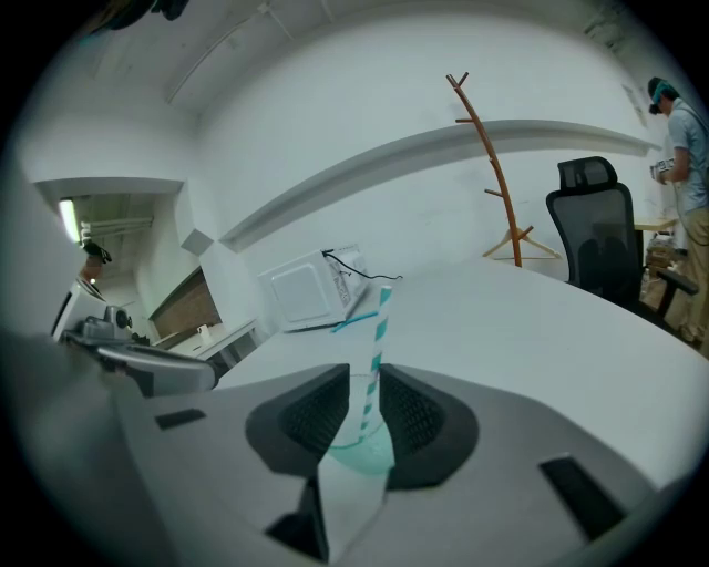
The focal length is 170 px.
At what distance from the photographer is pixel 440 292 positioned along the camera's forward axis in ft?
1.788

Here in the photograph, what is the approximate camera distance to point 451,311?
0.399 m

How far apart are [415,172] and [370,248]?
55.4 centimetres

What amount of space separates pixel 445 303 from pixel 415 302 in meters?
0.102

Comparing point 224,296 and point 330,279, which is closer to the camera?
point 330,279

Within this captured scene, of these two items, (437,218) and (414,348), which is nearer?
(414,348)

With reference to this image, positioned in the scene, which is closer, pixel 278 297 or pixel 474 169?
pixel 278 297

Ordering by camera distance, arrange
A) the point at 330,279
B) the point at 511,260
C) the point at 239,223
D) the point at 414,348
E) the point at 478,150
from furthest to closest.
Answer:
the point at 239,223, the point at 478,150, the point at 511,260, the point at 330,279, the point at 414,348

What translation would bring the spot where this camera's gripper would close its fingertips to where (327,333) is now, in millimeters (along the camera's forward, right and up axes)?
(412, -89, -113)

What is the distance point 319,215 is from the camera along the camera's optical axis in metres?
1.089

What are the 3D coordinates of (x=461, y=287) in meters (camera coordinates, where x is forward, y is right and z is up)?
(0.523, 0.358, -0.018)

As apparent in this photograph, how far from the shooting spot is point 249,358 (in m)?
0.496

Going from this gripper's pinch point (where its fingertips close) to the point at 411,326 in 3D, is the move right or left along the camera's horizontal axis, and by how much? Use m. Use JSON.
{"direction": "right", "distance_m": 0.144}

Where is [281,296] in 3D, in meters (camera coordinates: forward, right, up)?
(0.562, -0.268, -0.050)

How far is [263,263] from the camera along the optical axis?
1.308m

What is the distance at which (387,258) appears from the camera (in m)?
1.043

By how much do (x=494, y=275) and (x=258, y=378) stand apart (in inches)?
32.22

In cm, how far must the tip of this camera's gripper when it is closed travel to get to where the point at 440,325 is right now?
33.0

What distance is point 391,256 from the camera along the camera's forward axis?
103.3cm

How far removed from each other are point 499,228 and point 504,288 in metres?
0.692

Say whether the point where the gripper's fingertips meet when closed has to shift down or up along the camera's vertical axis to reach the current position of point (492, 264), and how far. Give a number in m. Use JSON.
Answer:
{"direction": "up", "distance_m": 0.135}

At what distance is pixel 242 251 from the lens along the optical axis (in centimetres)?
134.8

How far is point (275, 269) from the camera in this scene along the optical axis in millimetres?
544

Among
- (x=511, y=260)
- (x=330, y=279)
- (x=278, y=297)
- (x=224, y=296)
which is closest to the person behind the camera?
(x=330, y=279)

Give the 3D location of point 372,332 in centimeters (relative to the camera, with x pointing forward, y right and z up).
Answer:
(43.8, 4.1, -13.6)

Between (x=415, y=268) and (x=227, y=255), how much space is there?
1.552 metres

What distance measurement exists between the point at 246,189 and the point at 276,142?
40.8 centimetres
